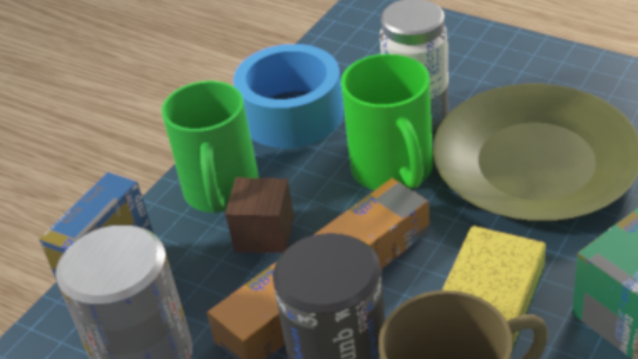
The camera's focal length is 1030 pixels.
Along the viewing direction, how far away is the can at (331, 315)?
about 68.3 cm
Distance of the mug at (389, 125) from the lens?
about 86.4 cm
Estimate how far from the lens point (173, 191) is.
about 94.5 cm
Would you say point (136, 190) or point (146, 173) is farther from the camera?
point (146, 173)
